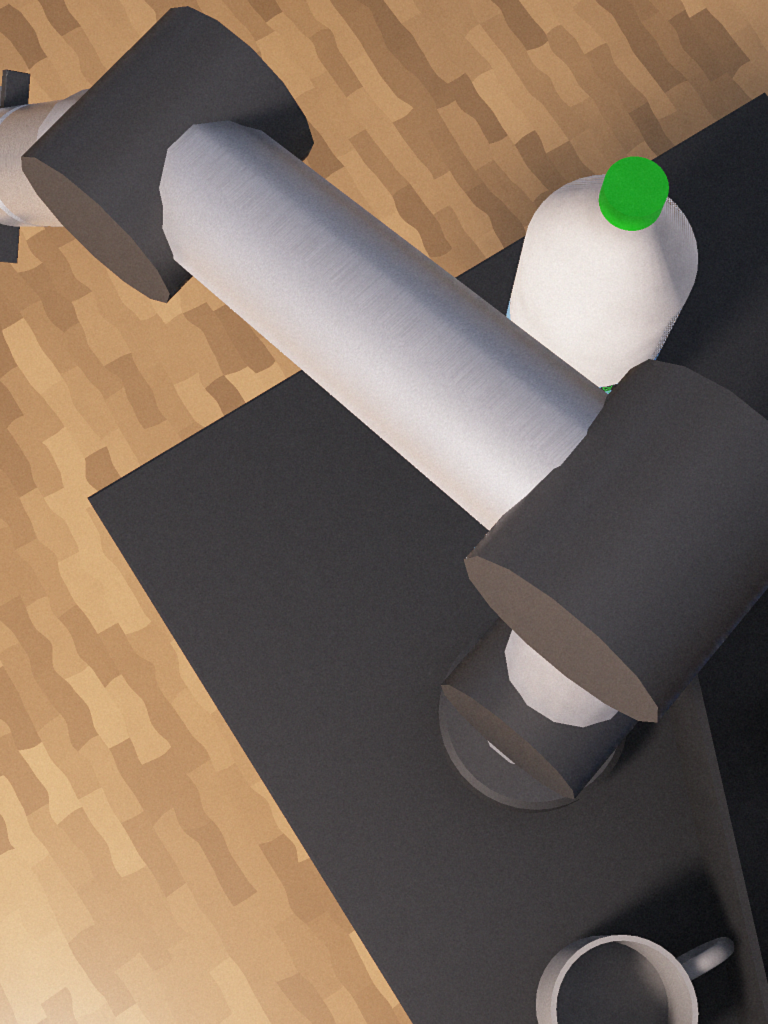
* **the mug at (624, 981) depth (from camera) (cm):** 97.6
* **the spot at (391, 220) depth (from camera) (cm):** 177.4
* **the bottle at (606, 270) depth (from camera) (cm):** 80.2
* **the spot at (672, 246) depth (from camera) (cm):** 80.9
